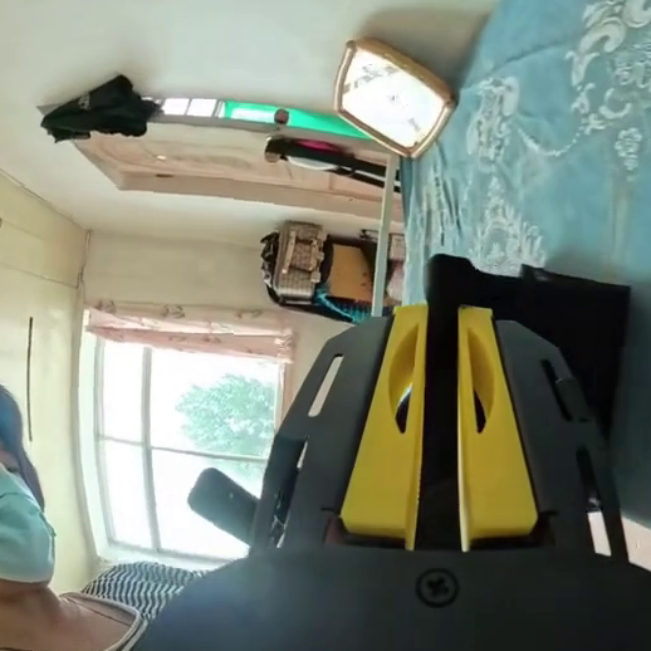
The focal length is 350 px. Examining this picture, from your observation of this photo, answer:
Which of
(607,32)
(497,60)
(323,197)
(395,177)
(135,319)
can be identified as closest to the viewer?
(607,32)

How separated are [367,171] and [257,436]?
334.6 cm

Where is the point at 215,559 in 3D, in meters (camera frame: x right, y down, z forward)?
(-1.627, 2.953, 4.059)

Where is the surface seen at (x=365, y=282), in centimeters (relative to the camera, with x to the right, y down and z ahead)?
(33.6, -37.6, 306.0)

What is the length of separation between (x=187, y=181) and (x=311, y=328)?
75.88 inches

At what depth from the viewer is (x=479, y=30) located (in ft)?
2.500

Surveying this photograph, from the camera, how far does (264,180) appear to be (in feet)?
8.013

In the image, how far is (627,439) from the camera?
0.280 meters

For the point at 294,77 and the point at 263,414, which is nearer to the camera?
the point at 294,77

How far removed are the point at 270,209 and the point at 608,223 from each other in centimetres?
267.5

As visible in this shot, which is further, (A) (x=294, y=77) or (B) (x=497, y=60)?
(A) (x=294, y=77)

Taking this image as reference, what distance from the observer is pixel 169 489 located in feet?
13.574

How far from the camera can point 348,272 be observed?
3066 millimetres

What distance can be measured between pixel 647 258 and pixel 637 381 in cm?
14.2

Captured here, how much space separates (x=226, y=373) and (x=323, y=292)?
1.681 meters

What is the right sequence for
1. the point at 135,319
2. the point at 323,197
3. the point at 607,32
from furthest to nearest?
1. the point at 135,319
2. the point at 323,197
3. the point at 607,32

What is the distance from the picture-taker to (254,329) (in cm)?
377.6

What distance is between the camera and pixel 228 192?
2585mm

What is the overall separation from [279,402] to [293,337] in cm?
74.2

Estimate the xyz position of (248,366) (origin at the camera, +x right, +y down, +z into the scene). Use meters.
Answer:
(-0.874, 0.447, 3.992)

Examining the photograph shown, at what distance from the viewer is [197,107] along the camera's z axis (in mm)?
1446

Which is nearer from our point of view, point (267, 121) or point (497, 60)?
point (497, 60)

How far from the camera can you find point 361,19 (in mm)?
852
